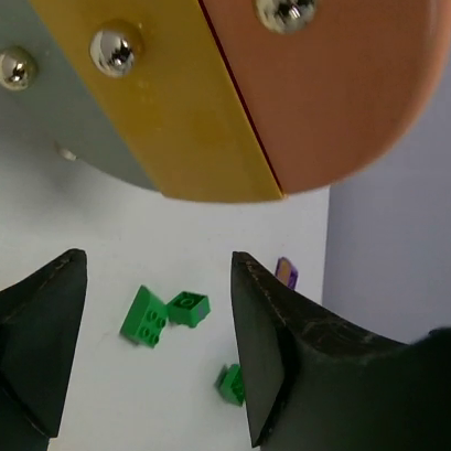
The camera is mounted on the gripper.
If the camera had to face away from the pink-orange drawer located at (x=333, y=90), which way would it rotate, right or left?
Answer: Left.
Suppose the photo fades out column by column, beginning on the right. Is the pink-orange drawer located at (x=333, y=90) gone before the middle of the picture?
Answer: Yes.
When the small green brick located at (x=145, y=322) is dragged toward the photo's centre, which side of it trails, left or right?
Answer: Left.
